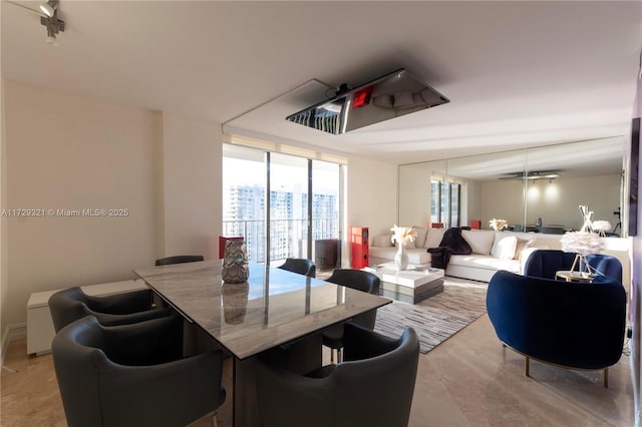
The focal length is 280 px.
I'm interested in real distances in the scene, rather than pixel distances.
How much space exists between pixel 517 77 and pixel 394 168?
179 inches

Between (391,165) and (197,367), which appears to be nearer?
(197,367)

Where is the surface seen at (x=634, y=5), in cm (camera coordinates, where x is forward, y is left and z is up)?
(154, -172, 114)

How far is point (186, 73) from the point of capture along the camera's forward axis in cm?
243

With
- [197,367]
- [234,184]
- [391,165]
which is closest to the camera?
[197,367]

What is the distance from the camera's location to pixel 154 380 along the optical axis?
105 centimetres

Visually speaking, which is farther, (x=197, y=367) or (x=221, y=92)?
(x=221, y=92)

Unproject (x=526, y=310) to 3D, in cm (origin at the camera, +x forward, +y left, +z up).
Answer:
(204, -149, -70)

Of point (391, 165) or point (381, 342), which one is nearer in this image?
point (381, 342)

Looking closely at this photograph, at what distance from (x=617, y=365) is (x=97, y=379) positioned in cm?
356

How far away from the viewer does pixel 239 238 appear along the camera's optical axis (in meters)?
3.74

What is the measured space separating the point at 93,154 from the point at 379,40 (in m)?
3.14

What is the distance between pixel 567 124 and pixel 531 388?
11.4 ft

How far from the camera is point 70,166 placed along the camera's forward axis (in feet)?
9.57

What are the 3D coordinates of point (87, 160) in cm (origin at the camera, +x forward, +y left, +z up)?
(302, 251, 57)

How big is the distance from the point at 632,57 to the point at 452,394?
9.14 feet

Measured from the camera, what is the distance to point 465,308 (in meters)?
3.54

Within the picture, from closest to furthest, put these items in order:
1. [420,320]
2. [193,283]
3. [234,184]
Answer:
[193,283] < [420,320] < [234,184]

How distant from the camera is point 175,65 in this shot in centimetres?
229

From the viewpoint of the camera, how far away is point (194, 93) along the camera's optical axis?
285 cm

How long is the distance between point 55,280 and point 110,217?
0.79 metres

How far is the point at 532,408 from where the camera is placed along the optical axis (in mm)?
1797

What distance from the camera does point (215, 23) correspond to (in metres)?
1.76
